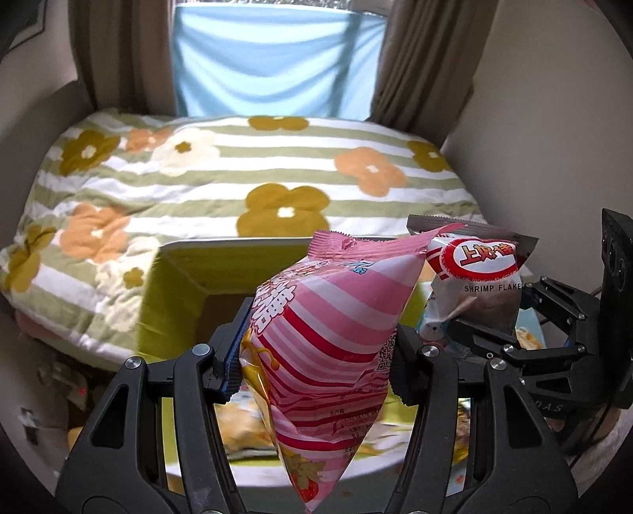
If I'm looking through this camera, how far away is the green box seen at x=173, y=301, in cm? 26.0cm or so.
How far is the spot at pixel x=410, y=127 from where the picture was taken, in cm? Close to 121.7cm.
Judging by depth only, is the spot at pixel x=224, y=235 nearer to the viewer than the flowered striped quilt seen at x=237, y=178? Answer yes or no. Yes.
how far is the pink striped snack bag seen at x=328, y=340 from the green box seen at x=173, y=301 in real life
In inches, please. They're about 10.4in apart.
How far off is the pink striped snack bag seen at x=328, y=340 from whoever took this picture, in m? It's roughly 0.072m from the lens.
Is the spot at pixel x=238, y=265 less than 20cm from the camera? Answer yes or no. No.
